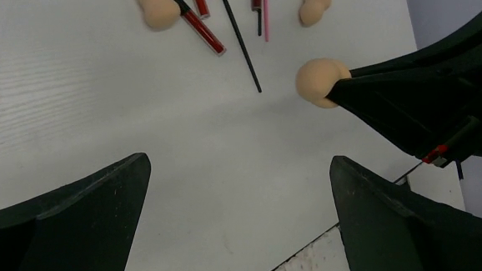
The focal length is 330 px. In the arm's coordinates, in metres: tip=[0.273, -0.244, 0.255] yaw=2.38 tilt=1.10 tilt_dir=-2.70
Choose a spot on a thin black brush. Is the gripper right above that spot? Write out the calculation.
Thin black brush: pixel (237, 31)
Spot straight below the gripper: (118, 157)
Offset right in the image ~ 0.136 m
Offset up in the image ~ 0.163 m
Image right, in the arm's axes = (cos(yaw), sin(yaw)) = (cos(2.38), sin(2.38)) = (-0.724, 0.690)
Image up, in the arm's axes = (-sin(yaw), cos(yaw)) = (-0.690, -0.724)
Move = offset right * image right + offset up * image up = 0.136 * (-0.724, 0.690) + 0.163 * (-0.690, -0.724) = (-0.211, -0.024) m
Goal = tip + move = (0.273, -0.244) + (-0.211, -0.024) = (0.062, -0.268) m
Length of the move = sqrt((-0.211)**2 + (-0.024)**2) = 0.212 m
Lined up (within 0.02 m)? 0.212 >= 0.02, so no
